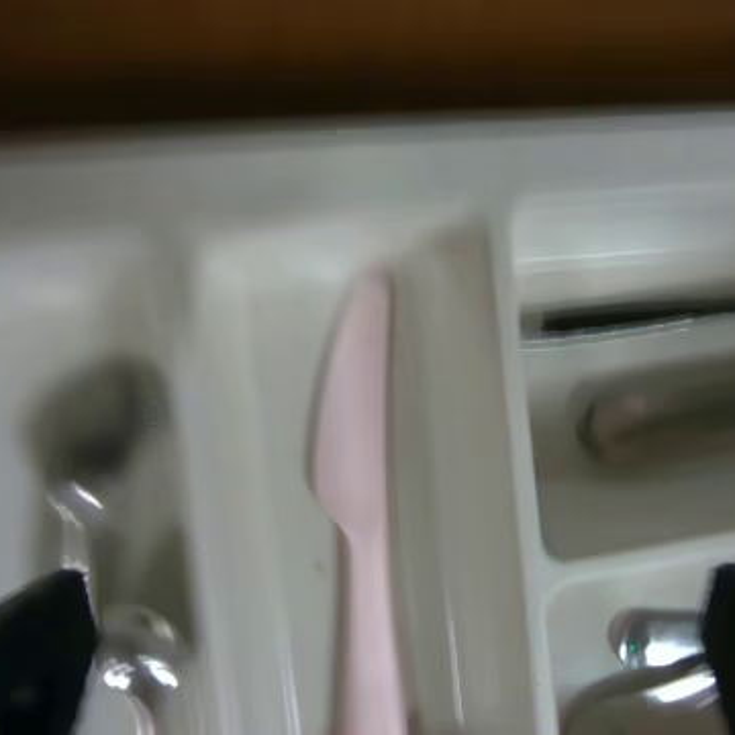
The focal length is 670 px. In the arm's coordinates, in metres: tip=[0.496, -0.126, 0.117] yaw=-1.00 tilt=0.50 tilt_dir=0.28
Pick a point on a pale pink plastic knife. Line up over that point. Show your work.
Pale pink plastic knife: at (350, 470)
Where the gripper would land: (343, 483)
Gap right in the picture ~ 0.003 m
Gap up in the picture ~ 0.004 m
Picture right, in the arm's axes = (cos(yaw), sin(yaw)) = (cos(-1.00), sin(-1.00)) = (0.540, -0.841)
Picture up, in the arm's axes = (-sin(yaw), cos(yaw)) = (0.841, 0.540)
Move = gap right * picture right + gap up * picture up = 0.003 * (0.540, -0.841) + 0.004 * (0.841, 0.540) = (0.005, 0.000) m
Goal = tip + move = (0.496, -0.126) + (0.005, 0.000) = (0.501, -0.126) m
Distance to move = sqrt(0.005**2 + 0.000**2) = 0.005 m
Lined up already (within 0.02 m)? 0.005 < 0.02, so yes
